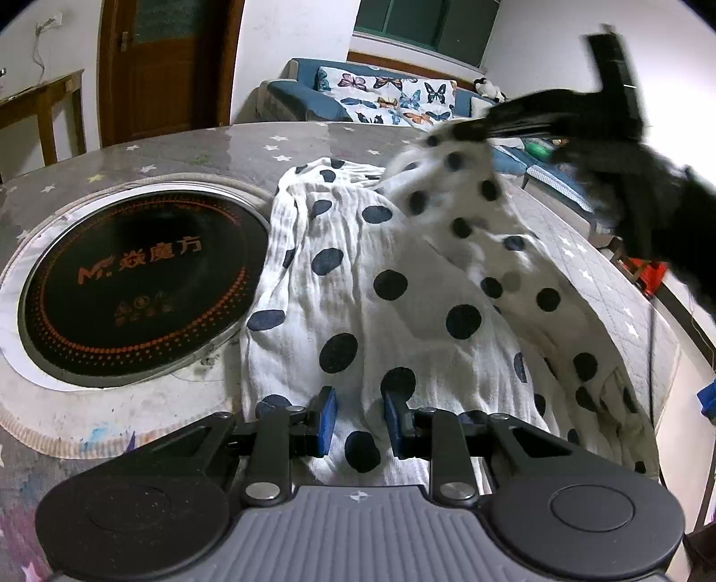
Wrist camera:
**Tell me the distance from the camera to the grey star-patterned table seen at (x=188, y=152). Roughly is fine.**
The depth at the grey star-patterned table seen at (x=188, y=152) is 0.34 metres.

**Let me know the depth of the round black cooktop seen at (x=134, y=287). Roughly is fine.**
Measured from the camera, the round black cooktop seen at (x=134, y=287) is 0.19 metres away.

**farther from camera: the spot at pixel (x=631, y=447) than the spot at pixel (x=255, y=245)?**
no

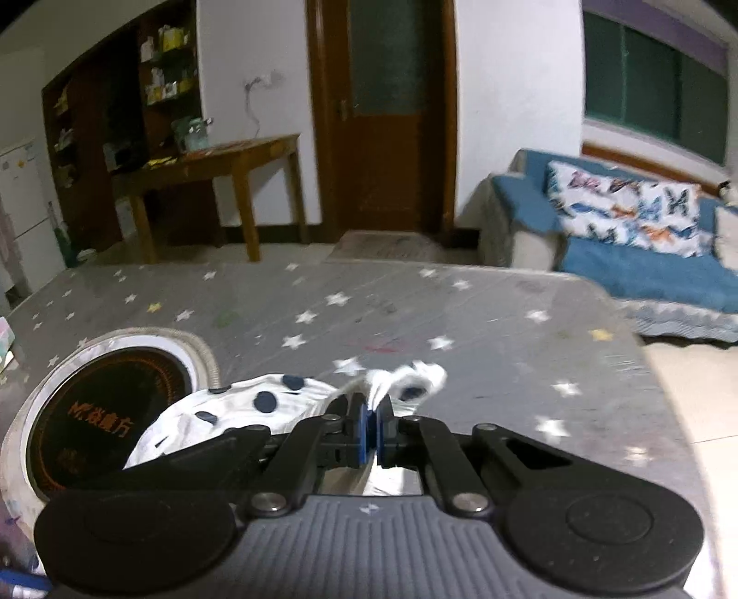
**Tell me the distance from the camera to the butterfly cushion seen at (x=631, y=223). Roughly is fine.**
The depth at the butterfly cushion seen at (x=631, y=223) is 1.30 metres.

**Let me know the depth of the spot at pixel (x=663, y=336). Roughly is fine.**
Measured from the camera, the spot at pixel (x=663, y=336) is 1.12 metres away.

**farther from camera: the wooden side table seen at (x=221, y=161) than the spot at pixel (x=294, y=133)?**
no

